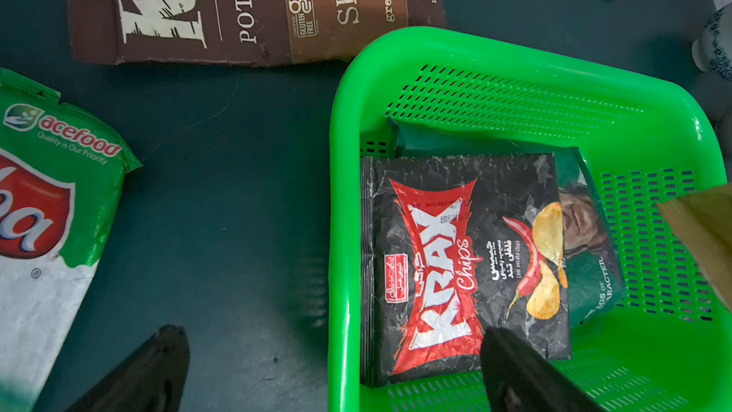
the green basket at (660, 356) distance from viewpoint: 28.3 centimetres
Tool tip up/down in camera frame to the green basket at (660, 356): Down
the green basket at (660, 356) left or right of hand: Right
